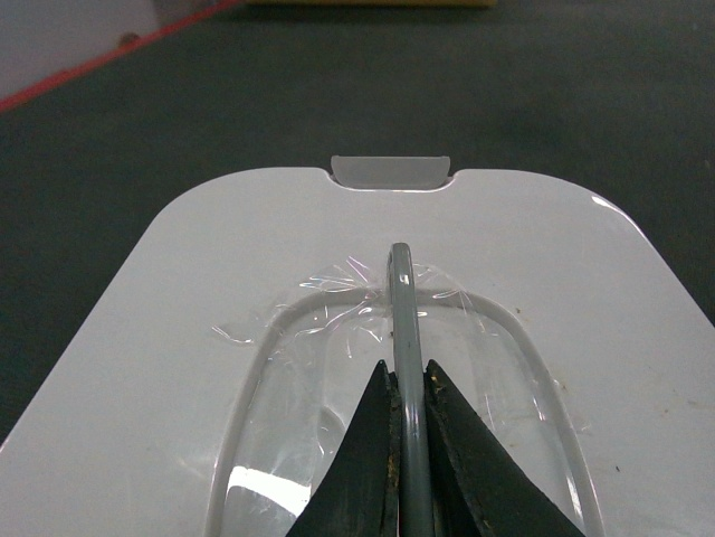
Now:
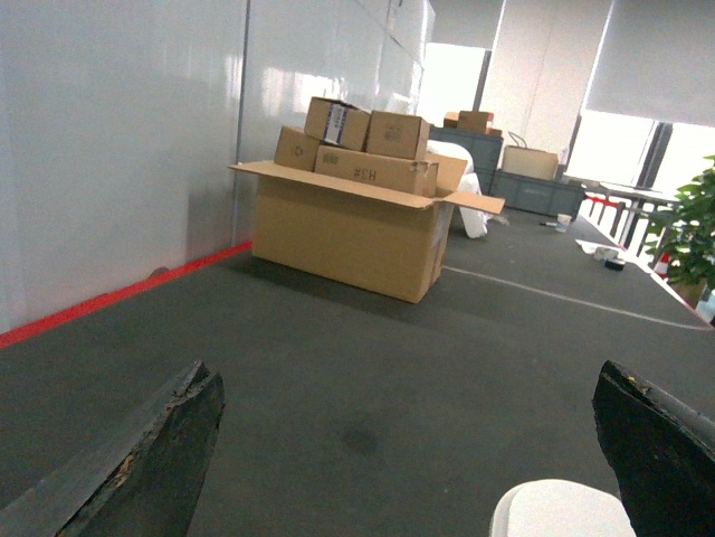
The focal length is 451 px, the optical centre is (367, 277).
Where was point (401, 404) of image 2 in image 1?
[555, 92]
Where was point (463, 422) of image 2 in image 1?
[657, 93]
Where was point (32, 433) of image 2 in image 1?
[21, 220]
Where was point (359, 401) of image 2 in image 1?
[493, 99]
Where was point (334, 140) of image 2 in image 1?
out of view
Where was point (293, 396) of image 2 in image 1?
[395, 112]
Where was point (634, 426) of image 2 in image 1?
on the gripper
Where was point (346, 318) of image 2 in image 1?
[410, 34]
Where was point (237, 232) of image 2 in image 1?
out of view
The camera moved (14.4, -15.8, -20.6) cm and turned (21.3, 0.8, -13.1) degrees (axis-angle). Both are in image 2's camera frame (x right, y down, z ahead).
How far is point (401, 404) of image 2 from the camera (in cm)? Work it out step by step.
In image 1: (555, 92)
Lens distortion: small
Without the rotation = (555, 92) rotated by (-21.3, -0.8, 13.1) degrees = (553, 311)
Shift in x = 553 - 401 = 152 px
Pixels from centre = 553 - 367 = 186 px
Depth = (focal length × move right - pixels from centre × move ahead) / shift = (451 × 14.4 - 186 × (-20.6)) / 152 = (6494.4 - (-3831.6)) / 152 = 10326 / 152 = 67.9 cm
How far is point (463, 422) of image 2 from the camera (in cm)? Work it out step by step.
In image 1: (657, 93)
Lens distortion: small
Without the rotation = (657, 93) rotated by (-21.3, -0.8, 13.1) degrees = (648, 333)
Shift in x = 648 - 463 = 185 px
Pixels from centre = 648 - 367 = 281 px
Depth = (focal length × move right - pixels from centre × move ahead) / shift = (451 × 14.4 - 281 × (-20.6)) / 185 = (6494.4 - (-5788.6)) / 185 = 12283 / 185 = 66.4 cm
